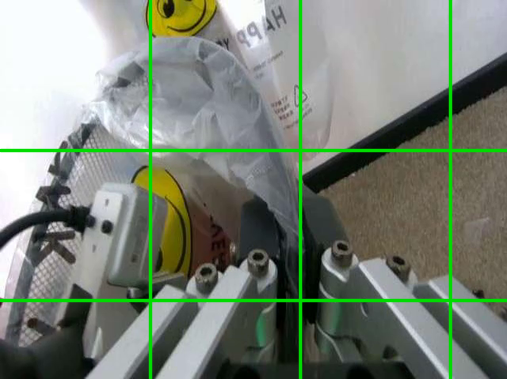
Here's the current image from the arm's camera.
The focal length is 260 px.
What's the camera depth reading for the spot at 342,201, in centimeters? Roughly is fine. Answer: 51 centimetres
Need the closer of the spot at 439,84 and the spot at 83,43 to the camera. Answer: the spot at 83,43
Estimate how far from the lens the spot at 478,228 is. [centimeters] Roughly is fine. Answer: 37 centimetres
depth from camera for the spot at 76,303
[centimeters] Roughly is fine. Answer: 13 centimetres
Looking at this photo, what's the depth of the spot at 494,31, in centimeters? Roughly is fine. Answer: 40 centimetres
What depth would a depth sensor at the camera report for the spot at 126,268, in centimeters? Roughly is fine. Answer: 14 centimetres
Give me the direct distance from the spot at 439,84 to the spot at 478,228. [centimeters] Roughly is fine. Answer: 19 centimetres
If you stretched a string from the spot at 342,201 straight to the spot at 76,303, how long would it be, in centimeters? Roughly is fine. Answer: 47 centimetres
